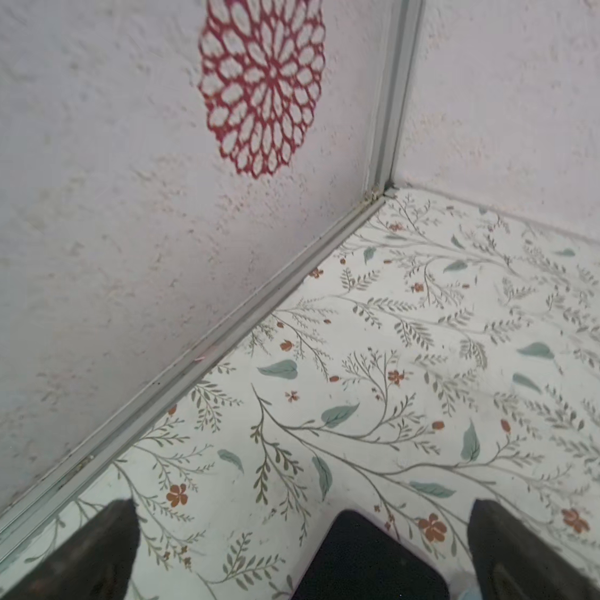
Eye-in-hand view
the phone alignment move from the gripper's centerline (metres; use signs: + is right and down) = +0.04, +0.13
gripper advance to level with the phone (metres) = 0.05
